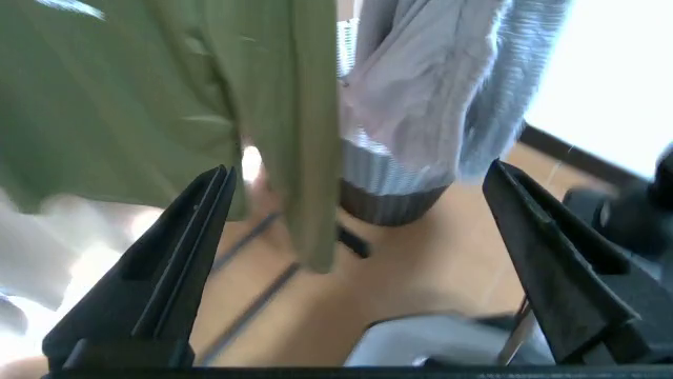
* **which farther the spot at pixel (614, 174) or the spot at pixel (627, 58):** The spot at pixel (614, 174)
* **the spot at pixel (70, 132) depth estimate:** 38.1 centimetres
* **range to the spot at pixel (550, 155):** 122.9 centimetres
